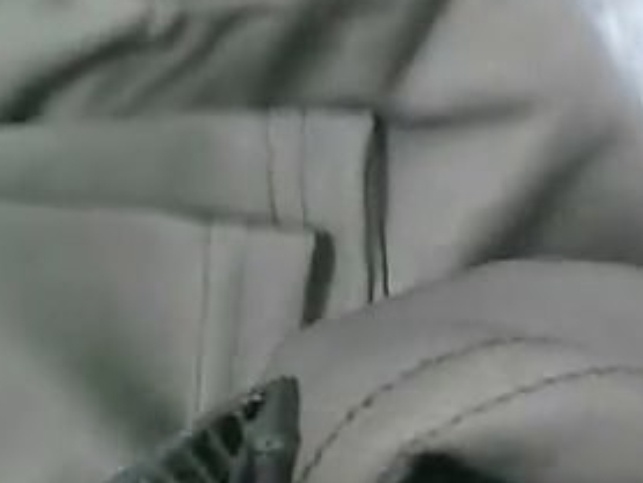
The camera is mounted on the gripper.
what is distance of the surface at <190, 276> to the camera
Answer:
178 mm.
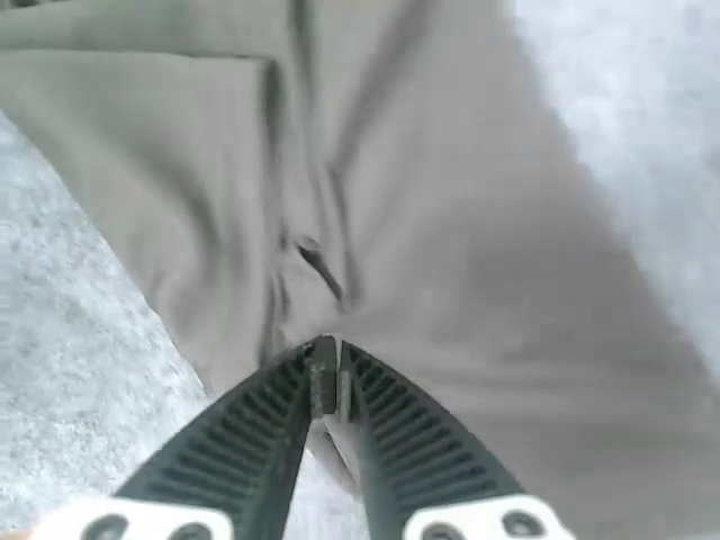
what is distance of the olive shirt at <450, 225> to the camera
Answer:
182 mm.
